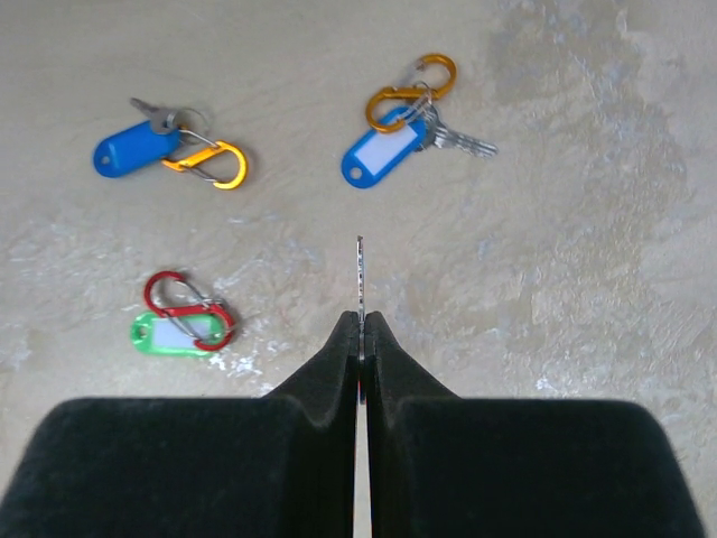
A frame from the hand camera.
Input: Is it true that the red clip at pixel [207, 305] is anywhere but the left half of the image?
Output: no
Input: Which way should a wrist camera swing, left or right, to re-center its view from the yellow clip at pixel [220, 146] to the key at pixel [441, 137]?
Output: right
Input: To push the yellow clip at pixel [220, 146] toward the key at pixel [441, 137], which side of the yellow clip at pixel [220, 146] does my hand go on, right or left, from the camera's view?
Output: left
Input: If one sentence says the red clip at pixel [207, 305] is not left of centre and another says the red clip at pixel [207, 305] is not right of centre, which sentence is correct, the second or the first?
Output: the second
